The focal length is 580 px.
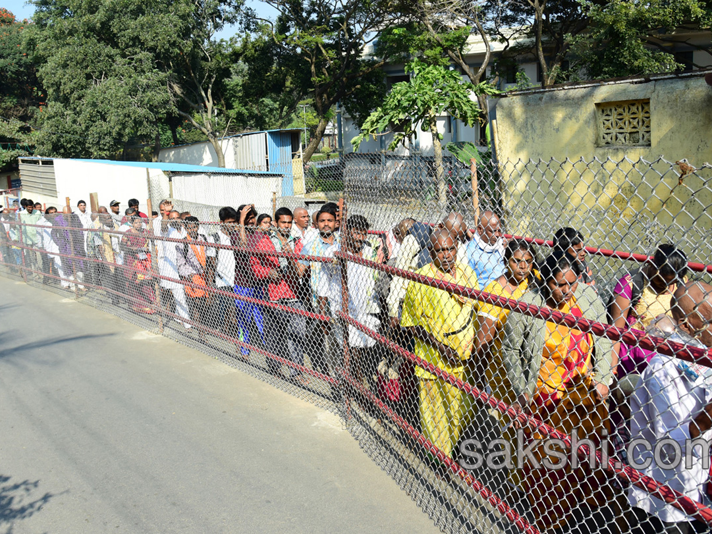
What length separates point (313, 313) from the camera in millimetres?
5010

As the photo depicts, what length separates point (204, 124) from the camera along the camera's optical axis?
26.5 meters

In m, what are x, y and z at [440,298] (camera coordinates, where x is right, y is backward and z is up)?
(0.50, -3.48, -0.19)

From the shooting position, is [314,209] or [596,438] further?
[314,209]

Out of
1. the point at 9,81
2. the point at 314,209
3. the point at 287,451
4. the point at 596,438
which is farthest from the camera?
the point at 9,81

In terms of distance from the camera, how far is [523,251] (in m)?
3.40

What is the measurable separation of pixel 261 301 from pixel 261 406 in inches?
38.3

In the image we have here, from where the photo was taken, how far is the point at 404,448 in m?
4.09

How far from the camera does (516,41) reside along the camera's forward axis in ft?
78.9

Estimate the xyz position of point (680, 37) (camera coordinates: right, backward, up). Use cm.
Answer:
(1218, -2172, 862)

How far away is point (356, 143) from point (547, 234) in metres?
8.18

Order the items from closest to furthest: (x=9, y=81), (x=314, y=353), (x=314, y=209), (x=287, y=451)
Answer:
1. (x=287, y=451)
2. (x=314, y=353)
3. (x=314, y=209)
4. (x=9, y=81)

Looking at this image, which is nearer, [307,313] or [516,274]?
[516,274]

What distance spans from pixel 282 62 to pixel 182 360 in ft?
71.8

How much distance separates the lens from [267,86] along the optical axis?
26.6 m

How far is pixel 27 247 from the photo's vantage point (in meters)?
10.9

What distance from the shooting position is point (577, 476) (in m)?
3.03

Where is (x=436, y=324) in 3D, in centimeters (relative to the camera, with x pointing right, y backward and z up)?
(48, -352, -34)

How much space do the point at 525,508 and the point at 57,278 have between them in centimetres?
909

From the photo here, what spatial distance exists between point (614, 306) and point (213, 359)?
14.2 feet

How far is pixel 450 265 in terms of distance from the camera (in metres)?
3.52

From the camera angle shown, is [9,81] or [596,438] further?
[9,81]

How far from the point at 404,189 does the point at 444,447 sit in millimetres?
1621
